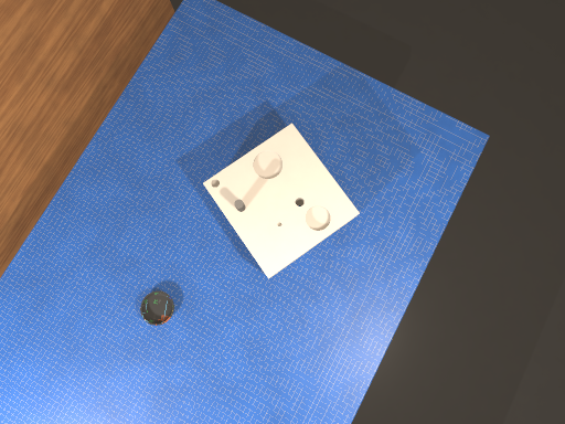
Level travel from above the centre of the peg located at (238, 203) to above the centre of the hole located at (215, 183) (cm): 6.5
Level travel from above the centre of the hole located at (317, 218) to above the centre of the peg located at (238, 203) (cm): 13.8
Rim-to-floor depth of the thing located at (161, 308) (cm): 1.1
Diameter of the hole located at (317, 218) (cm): 4.5
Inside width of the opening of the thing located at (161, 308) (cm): 5.7
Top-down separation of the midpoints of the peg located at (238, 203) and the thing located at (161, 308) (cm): 24.2
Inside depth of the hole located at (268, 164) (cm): 0.6
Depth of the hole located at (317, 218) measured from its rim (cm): 0.8
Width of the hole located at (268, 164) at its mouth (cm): 5.4
